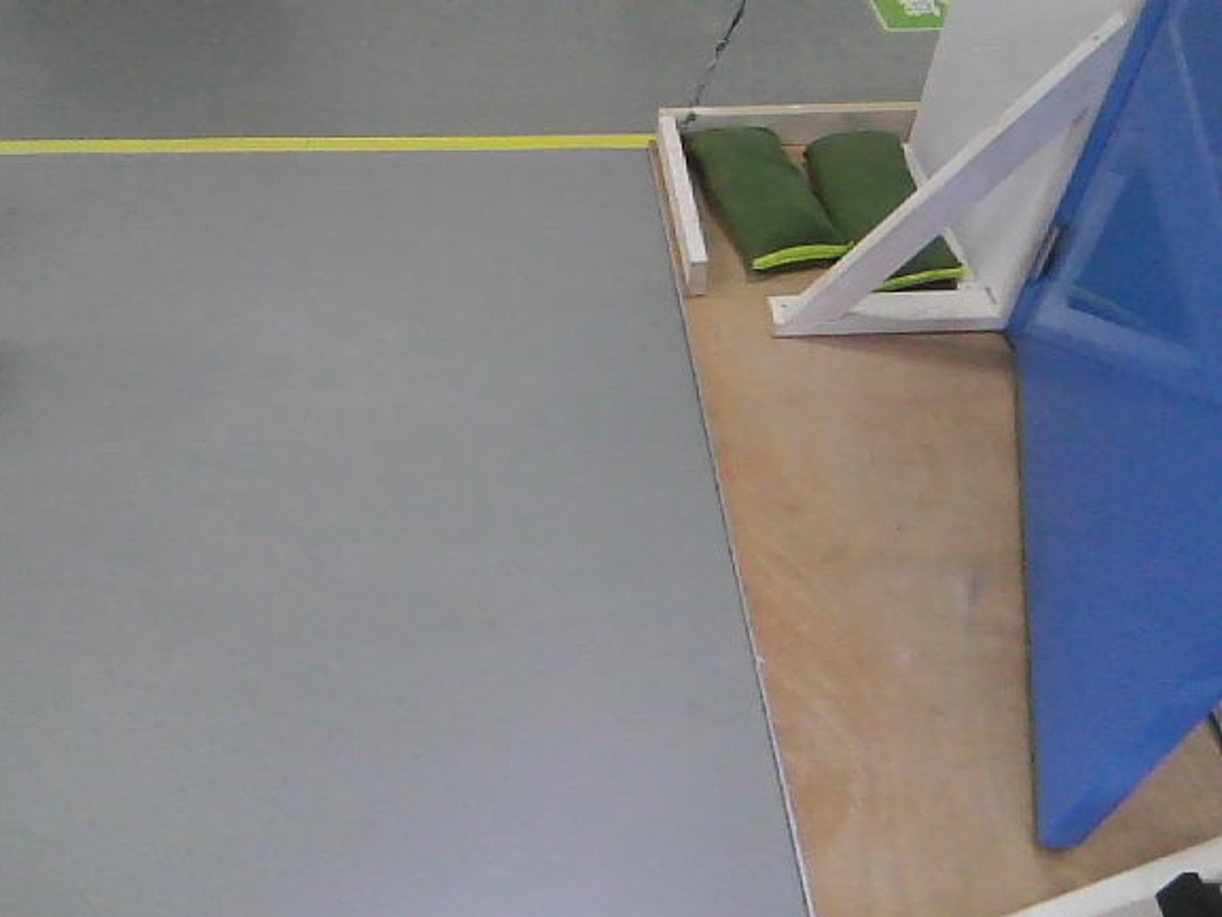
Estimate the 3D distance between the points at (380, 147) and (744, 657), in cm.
152.5
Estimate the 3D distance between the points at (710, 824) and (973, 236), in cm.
127.1
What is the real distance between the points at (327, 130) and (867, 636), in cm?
167.7
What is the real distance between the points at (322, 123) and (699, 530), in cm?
138.9
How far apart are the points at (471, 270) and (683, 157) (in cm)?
51.9
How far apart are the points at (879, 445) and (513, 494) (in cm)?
61.4
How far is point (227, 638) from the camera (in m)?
1.532
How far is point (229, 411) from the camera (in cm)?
183.5
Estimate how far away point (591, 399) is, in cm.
184.2
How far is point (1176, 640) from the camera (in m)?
0.989
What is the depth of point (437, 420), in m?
1.800
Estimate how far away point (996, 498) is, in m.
1.670
